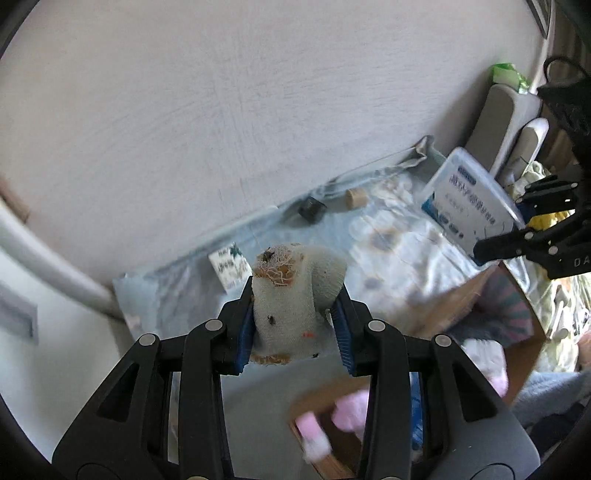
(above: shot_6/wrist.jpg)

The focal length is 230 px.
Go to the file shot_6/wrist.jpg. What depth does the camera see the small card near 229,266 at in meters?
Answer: 0.328
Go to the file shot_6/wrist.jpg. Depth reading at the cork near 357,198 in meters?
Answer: 0.399
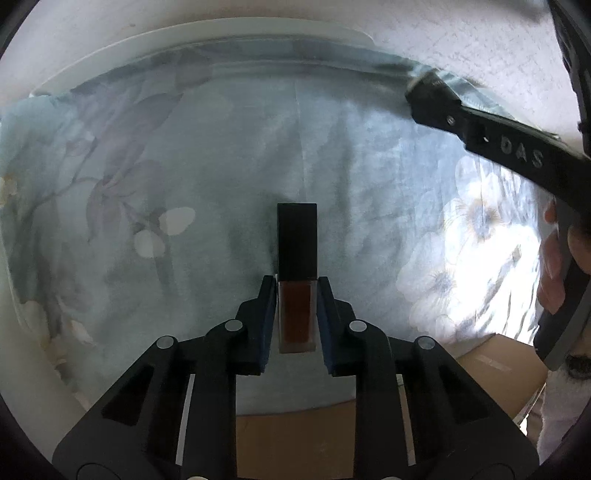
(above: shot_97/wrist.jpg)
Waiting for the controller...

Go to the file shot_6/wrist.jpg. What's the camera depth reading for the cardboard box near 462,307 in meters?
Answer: 0.198
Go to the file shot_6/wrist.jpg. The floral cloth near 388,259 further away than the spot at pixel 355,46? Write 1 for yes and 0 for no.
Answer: 1
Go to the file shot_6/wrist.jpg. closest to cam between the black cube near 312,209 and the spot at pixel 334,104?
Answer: spot at pixel 334,104
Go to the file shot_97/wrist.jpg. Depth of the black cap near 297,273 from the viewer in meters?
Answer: 0.115
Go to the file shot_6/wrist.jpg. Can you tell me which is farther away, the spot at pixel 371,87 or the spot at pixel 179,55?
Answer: spot at pixel 371,87
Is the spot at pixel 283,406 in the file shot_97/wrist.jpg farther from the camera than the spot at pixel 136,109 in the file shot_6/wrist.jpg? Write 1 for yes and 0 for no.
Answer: 0
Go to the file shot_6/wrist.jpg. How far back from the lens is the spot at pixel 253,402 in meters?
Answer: 0.236
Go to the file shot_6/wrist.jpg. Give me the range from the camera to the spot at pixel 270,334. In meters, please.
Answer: 0.090
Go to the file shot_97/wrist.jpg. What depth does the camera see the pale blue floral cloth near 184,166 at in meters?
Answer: 0.123
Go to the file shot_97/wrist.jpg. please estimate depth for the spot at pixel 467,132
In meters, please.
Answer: 0.107
